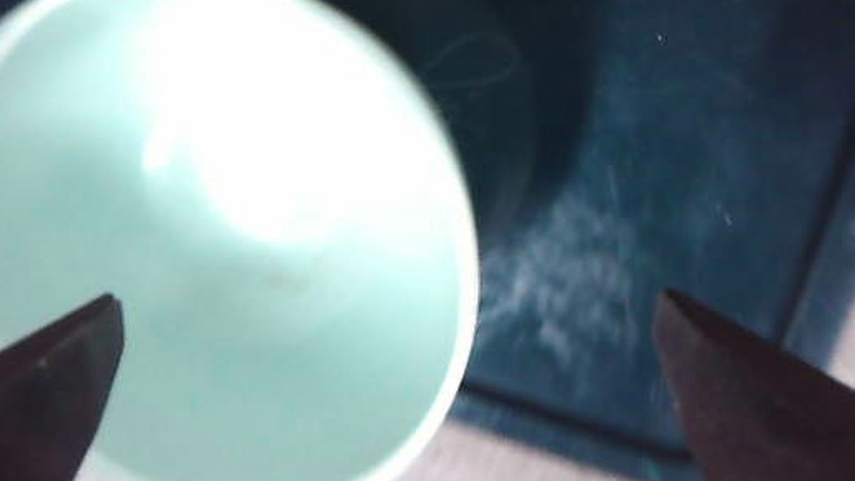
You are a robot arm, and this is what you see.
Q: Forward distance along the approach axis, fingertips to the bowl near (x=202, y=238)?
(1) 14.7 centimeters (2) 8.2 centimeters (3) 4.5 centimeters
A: (2) 8.2 centimeters
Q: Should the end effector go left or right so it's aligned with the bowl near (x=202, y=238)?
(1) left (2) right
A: (1) left
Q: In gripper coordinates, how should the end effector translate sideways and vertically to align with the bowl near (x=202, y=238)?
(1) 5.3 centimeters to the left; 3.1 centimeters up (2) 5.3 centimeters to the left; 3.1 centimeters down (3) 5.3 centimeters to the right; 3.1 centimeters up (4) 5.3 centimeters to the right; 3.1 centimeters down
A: (2) 5.3 centimeters to the left; 3.1 centimeters down
